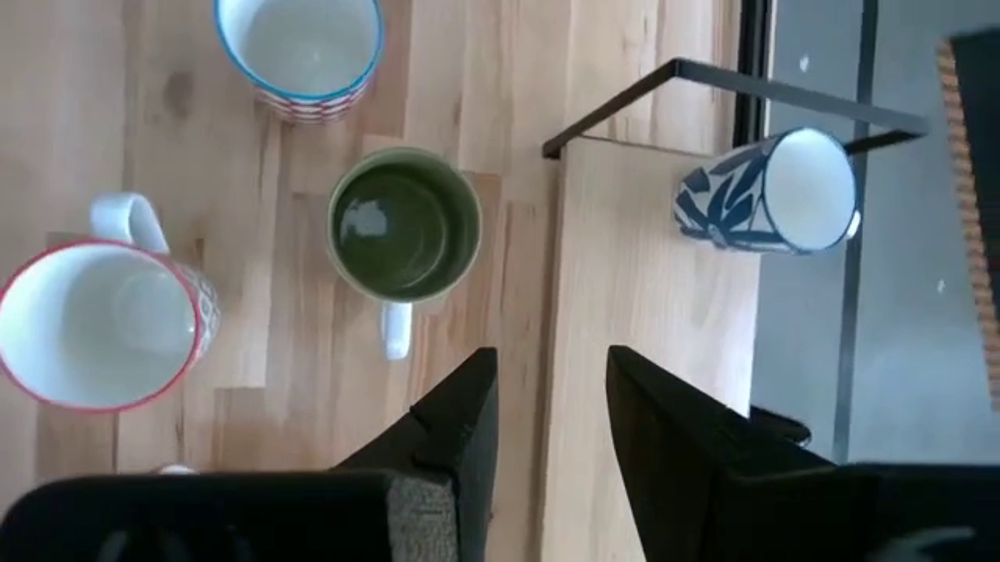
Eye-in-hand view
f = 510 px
> Which side of the patterned mug at <769, 200>, right or left in the image, would need padding to protect it from a sideways knock against the red-and-white dotted mug at <303, 44>?
left
> If you flipped this picture across its vertical axis, on which side of the olive green mug at <403, 219> would the patterned mug at <769, 200> be: right or left?
left
> If you convert top-origin pixel y to y-up coordinates using y' = height - y, which has the smaller y', the red-and-white dotted mug at <303, 44> or the patterned mug at <769, 200>?
the patterned mug
> Taking the top-left corner as the origin, which would have the maximum y pixel coordinate, the patterned mug at <769, 200> or the red-and-white dotted mug at <303, 44>?
the patterned mug
